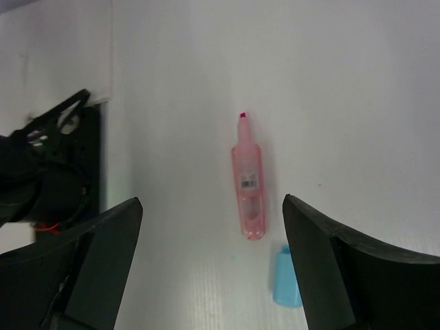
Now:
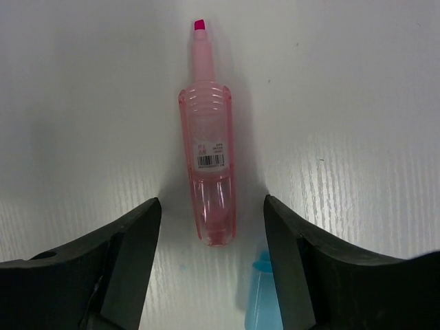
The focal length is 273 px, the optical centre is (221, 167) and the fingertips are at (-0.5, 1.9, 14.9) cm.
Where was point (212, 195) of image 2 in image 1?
[250, 205]
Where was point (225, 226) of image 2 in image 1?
[258, 225]
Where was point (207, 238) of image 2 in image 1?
[247, 234]
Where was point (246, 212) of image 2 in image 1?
[272, 219]
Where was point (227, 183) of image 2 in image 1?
[258, 198]
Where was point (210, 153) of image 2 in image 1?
[248, 179]
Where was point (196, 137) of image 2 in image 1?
[240, 171]
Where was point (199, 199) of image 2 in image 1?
[242, 208]
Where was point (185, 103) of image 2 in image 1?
[235, 154]
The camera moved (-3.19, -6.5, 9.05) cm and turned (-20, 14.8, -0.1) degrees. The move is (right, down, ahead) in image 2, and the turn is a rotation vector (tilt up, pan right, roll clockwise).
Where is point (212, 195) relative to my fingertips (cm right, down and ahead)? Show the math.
In image 1: (250, 205)
Lens distortion: small
With the camera's turn undone = (250, 205) rotated by (20, -14.8, 0.1) degrees = (178, 108)
Disparity in y = 108 - 195 = -87 px
Pixels from centre = 108 - 167 = -59 px
Depth = (focal length * move down - pixels from centre * move ahead) / disparity = (273 * (-6.5) - (-59) * 9.05) / (-87) = (-1774.5 - (-533.95)) / (-87) = -1240.55 / (-87) = 14.3 cm
Right of the camera = (x - centre x) * depth / focal length = (212 - 221) * 14.3 / 273 = -0.5 cm
Down from the camera = (y - centre y) * depth / focal length = (195 - 167) * 14.3 / 273 = 1.5 cm
Offset = (right, down, depth) - fingertips = (-0.5, 1.5, 14.3) - (-0.5, 1.9, 14.9) = (0.0, -0.4, -0.6) cm
Would closing now pinch that exact spot? yes
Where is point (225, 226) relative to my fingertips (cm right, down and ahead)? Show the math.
In image 1: (258, 225)
Lens distortion: small
With the camera's turn undone = (258, 225) rotated by (20, -14.8, 0.1) degrees = (186, 128)
Disparity in y = 128 - 226 = -98 px
Pixels from centre = 128 - 167 = -39 px
Depth = (focal length * move down - pixels from centre * move ahead) / disparity = (273 * (-6.5) - (-39) * 9.05) / (-98) = (-1774.5 - (-352.95)) / (-98) = -1421.55 / (-98) = 14.5 cm
Right of the camera = (x - centre x) * depth / focal length = (225 - 221) * 14.5 / 273 = 0.2 cm
Down from the camera = (y - centre y) * depth / focal length = (226 - 167) * 14.5 / 273 = 3.1 cm
Offset = (right, down, depth) - fingertips = (0.2, 3.1, 14.5) - (-0.5, 1.9, 14.9) = (0.7, 1.2, -0.4) cm
Would closing now pinch that exact spot? yes
